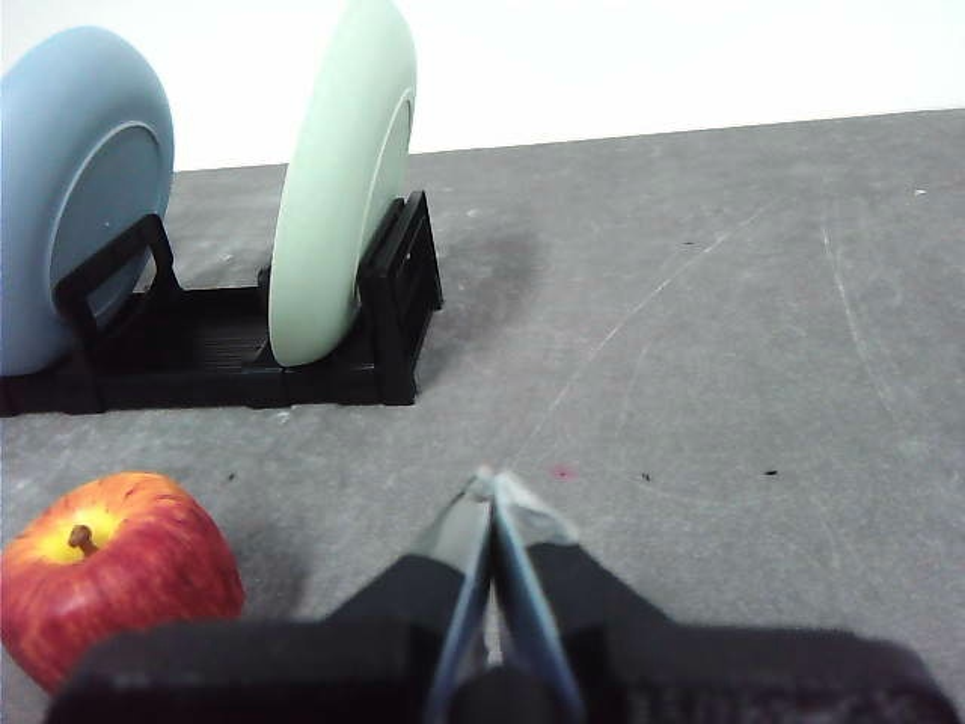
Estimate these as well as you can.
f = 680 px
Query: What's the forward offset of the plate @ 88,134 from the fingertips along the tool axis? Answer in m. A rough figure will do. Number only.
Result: 0.23
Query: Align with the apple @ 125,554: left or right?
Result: left
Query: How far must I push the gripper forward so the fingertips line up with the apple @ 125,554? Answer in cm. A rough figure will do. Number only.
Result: 6
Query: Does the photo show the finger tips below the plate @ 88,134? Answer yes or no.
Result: Yes.
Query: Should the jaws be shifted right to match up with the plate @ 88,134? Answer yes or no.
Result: No.
